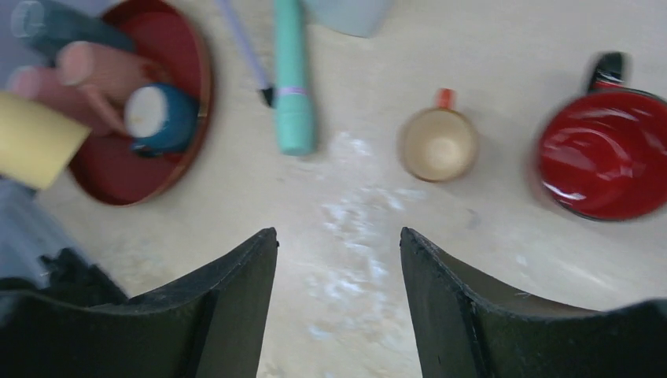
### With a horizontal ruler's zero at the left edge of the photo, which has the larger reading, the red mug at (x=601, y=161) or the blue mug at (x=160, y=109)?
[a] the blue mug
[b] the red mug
[b] the red mug

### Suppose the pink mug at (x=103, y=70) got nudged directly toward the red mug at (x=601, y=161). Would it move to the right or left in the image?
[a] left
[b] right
[b] right

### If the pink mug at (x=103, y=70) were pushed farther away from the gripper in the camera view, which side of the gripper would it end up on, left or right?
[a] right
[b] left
[b] left

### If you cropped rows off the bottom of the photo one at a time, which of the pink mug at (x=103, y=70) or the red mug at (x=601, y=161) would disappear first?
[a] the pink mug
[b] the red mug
[b] the red mug

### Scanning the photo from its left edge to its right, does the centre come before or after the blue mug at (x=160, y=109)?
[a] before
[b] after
[b] after

